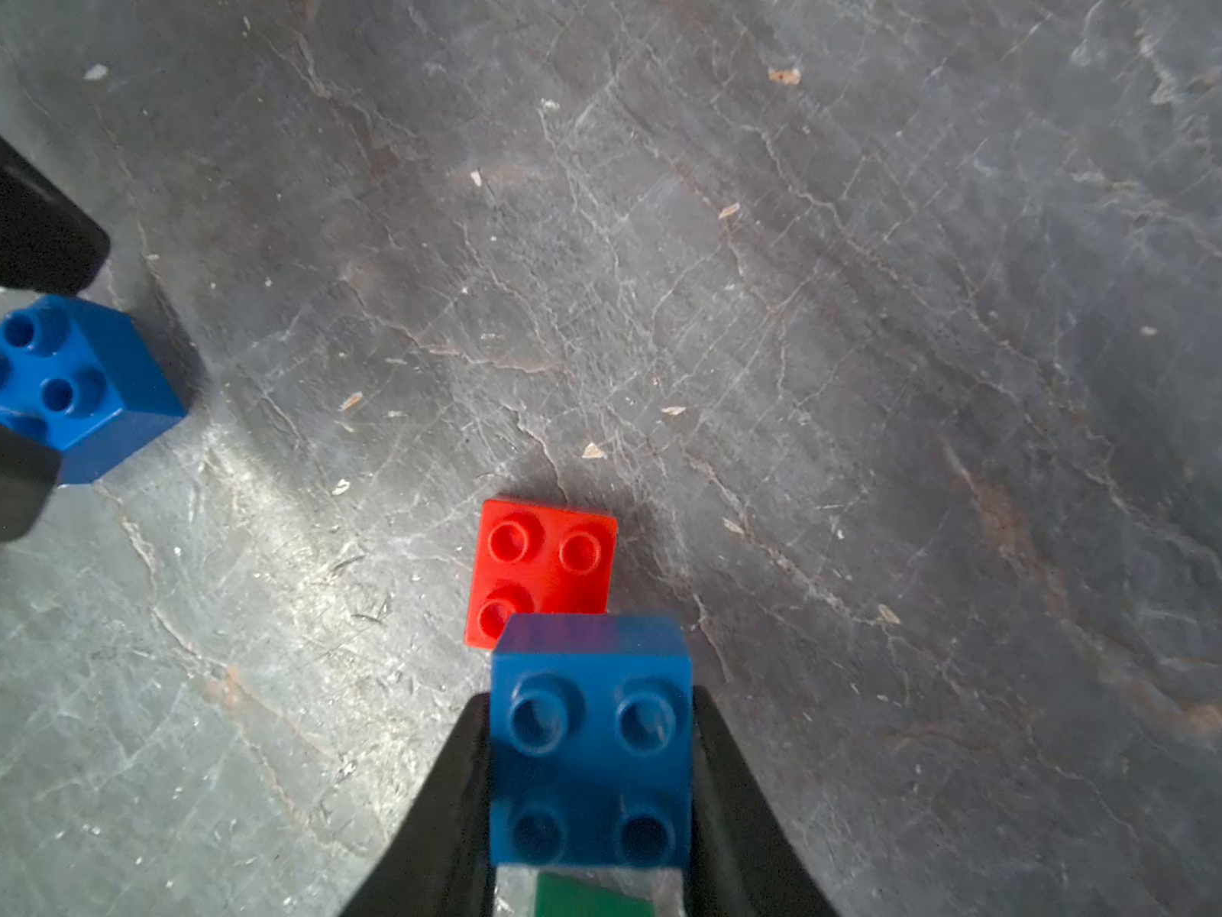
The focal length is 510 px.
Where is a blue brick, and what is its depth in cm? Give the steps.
Position in the image: (592, 676)
Edges: (492, 739), (691, 742)
Size in pixels = sqrt((691 - 492)^2 + (742 - 739)^2) = 199 px
Actual size: about 3.1 cm
Distance = focal length * actual size / size in pixels = 510 * 3.1 / 199 = 7.9 cm
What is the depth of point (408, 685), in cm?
13.6
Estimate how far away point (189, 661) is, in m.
0.14
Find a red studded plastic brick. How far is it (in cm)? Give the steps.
Position in the image: (546, 552)
Edges: (473, 571), (608, 590)
Size in pixels = sqrt((608 - 473)^2 + (590 - 571)^2) = 136 px
Actual size: about 3.2 cm
Distance = focal length * actual size / size in pixels = 510 * 3.2 / 136 = 12.0 cm
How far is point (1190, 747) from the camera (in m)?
0.14
